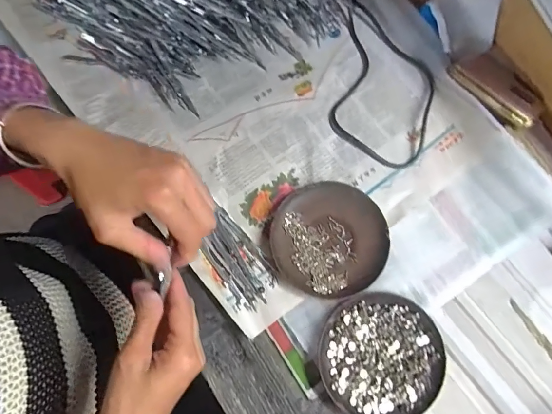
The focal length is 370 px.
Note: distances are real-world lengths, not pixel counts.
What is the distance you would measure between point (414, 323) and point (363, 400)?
0.087 m

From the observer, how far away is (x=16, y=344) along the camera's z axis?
0.318 meters

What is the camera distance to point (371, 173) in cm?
41.2

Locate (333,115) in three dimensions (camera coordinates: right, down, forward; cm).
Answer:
(6.6, -10.4, 42.4)

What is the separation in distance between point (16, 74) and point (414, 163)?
386 mm

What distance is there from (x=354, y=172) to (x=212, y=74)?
0.199 meters

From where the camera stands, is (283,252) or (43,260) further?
(43,260)

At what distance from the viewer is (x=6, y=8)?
0.448 m

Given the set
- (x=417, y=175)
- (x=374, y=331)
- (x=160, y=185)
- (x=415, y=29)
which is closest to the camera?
(x=160, y=185)

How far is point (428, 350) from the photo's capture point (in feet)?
1.162

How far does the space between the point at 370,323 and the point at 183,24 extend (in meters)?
0.385

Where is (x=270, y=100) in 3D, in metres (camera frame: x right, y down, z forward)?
(-0.007, -0.122, 0.427)

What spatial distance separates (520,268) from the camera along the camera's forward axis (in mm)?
387

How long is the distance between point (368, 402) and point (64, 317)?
0.303 meters

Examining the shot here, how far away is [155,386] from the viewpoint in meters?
0.269

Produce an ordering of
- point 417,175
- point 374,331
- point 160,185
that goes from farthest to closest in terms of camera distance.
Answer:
point 417,175, point 374,331, point 160,185

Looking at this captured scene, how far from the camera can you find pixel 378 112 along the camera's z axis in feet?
1.398

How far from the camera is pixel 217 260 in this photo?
1.255 feet

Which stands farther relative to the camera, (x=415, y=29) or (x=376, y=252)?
(x=415, y=29)

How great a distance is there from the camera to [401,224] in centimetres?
39.5

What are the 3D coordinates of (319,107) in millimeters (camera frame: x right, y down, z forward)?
(50, -113, 425)

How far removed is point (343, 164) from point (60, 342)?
1.092 feet

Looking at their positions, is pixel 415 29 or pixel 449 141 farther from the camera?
pixel 415 29
